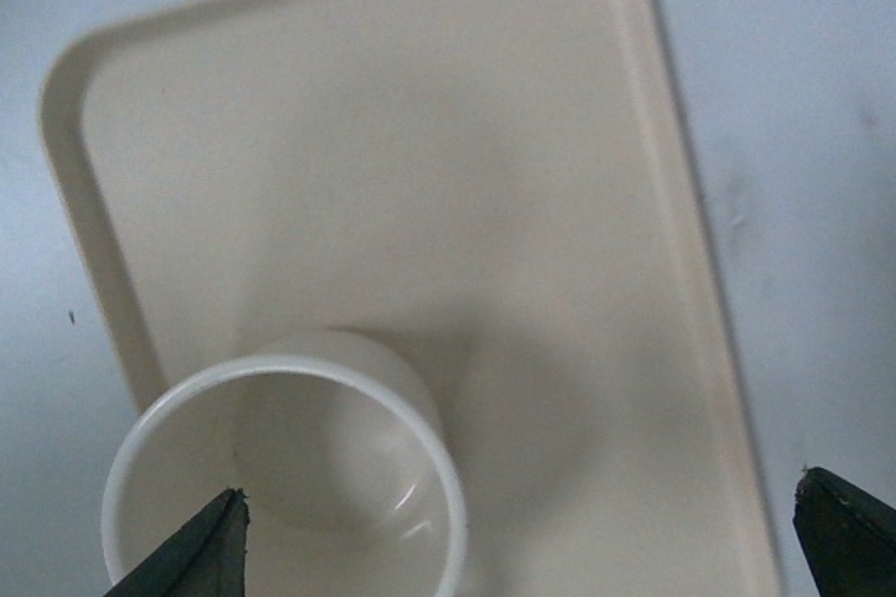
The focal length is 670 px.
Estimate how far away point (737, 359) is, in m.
0.25
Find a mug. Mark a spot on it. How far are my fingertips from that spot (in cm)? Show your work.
Where the fingertips would meet: at (491, 493), depth ≈ 10.0 cm
Mug: at (317, 423), depth ≈ 24.8 cm
Ahead = object depth - fingertip depth = 24.8 - 10.0 = 14.8 cm
Right of the fingertips ≈ -5.3 cm
Down from the fingertips ≈ 0.7 cm
Straight-line distance = √(ahead² + right² + down²) = √(14.8² + (-5.3)² + 0.7²) = 15.7 cm
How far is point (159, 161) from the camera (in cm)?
24.0
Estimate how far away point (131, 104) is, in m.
0.24
